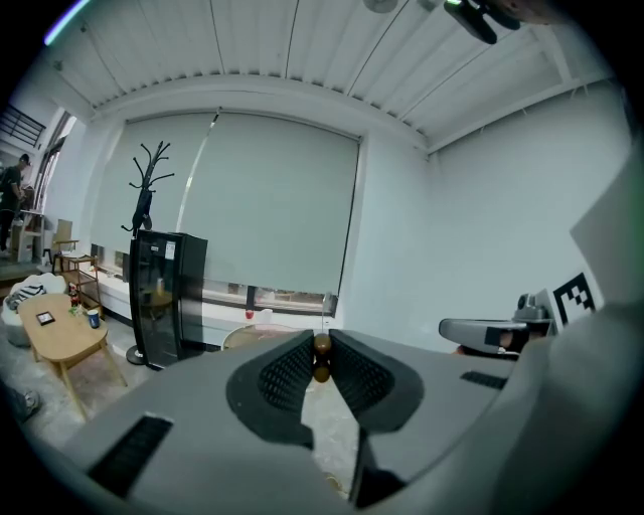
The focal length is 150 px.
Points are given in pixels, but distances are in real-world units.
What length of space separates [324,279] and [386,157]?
5.095ft

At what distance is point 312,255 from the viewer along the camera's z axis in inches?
59.36

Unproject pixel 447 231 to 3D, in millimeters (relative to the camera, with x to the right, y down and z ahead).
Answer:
(1465, -312, 1474)

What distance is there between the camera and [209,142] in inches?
45.64

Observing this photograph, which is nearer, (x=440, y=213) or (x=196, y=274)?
(x=196, y=274)

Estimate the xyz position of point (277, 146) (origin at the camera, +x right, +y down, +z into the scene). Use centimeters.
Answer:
(-47.2, -118.2, 135.4)

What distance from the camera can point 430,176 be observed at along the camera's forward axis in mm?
1679

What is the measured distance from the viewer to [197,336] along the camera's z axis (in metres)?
0.986

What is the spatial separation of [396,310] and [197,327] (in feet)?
6.496

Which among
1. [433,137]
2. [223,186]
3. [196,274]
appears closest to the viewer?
[196,274]

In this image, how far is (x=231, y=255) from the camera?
130.7 centimetres

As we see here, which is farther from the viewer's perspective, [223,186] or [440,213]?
[440,213]

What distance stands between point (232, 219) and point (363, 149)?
1.602m

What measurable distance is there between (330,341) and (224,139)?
6.591ft

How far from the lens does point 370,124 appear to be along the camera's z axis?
138.4 cm

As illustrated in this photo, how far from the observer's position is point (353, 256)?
1454 millimetres

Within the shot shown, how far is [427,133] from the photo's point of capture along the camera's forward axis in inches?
58.36
